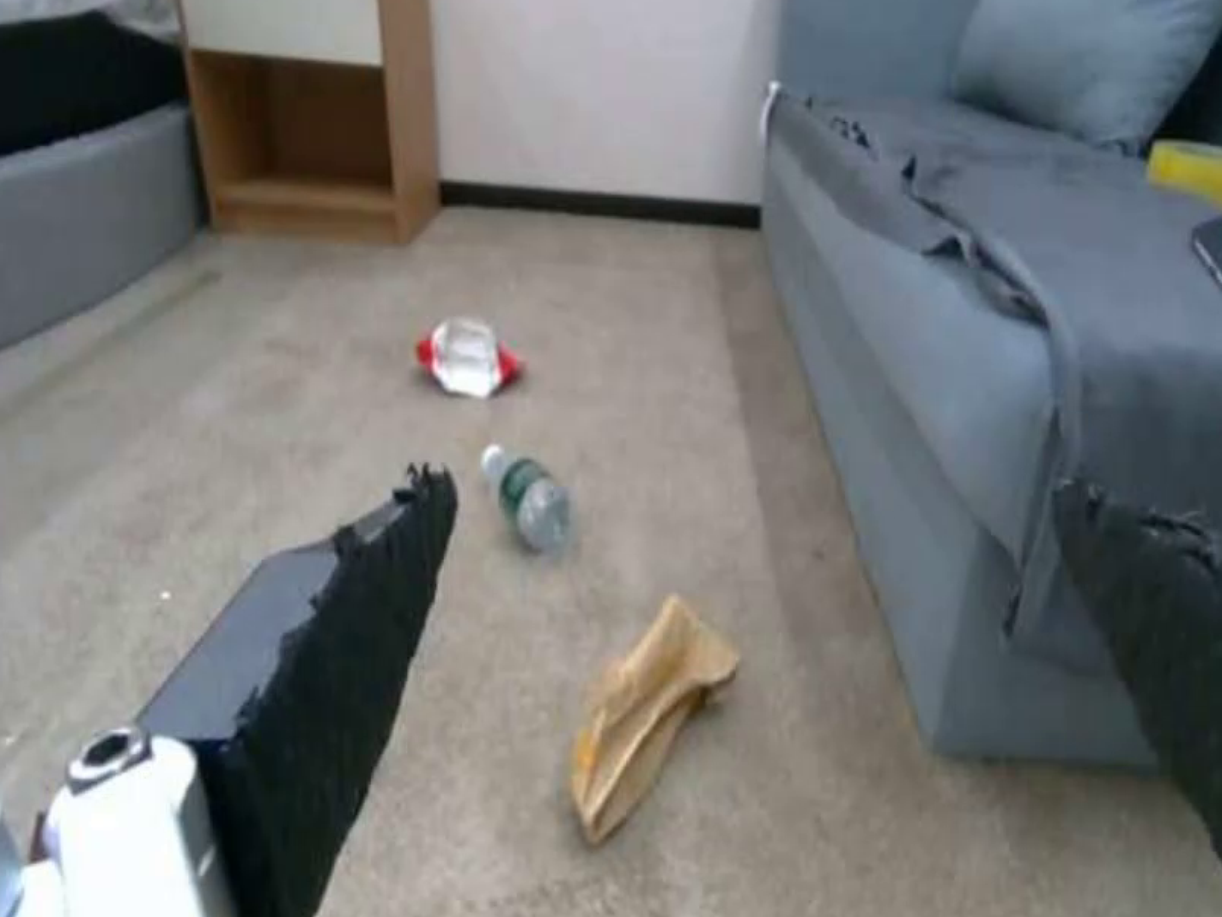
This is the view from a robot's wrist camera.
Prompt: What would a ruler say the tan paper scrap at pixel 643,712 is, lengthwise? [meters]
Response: 0.179 m or so.

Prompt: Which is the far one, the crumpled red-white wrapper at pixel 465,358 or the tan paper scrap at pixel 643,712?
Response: The farther one is the crumpled red-white wrapper.

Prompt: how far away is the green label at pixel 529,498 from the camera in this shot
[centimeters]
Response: Looks like 80.2 cm.

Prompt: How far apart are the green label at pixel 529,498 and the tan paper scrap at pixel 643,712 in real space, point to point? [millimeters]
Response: Looks like 272 mm.

